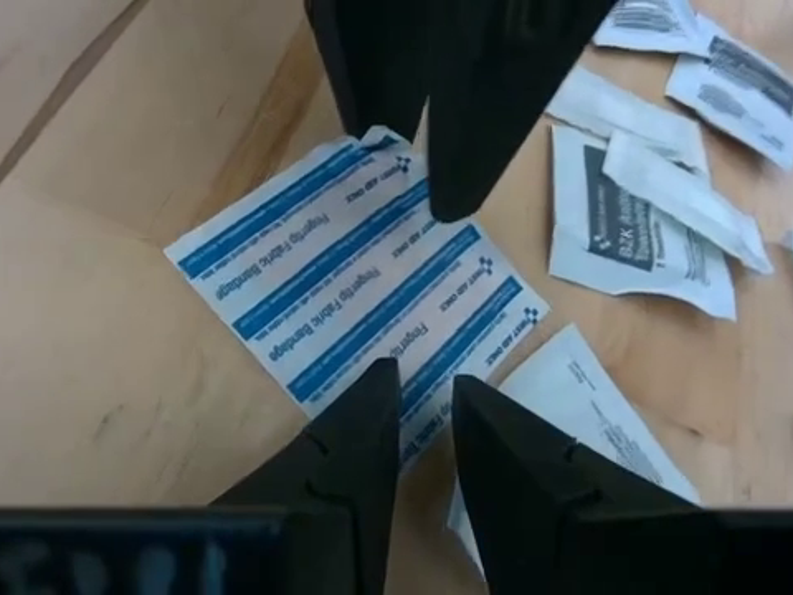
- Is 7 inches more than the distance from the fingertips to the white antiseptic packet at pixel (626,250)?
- yes
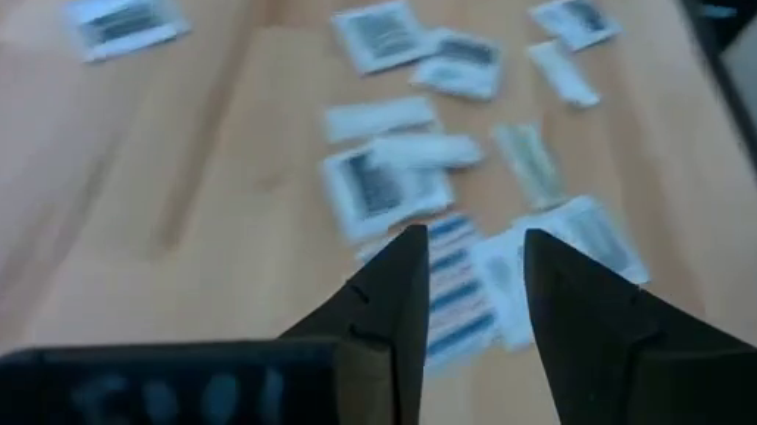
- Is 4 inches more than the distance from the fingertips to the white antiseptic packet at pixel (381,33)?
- no
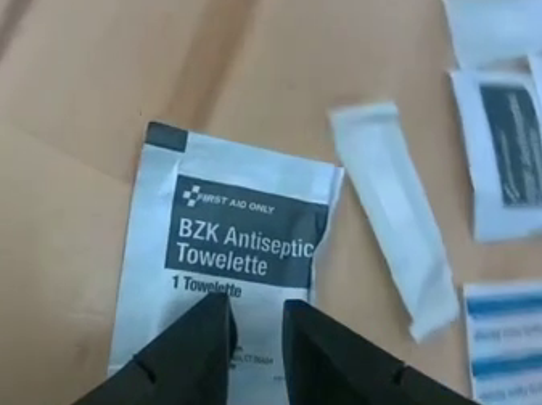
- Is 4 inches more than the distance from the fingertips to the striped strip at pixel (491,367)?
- yes
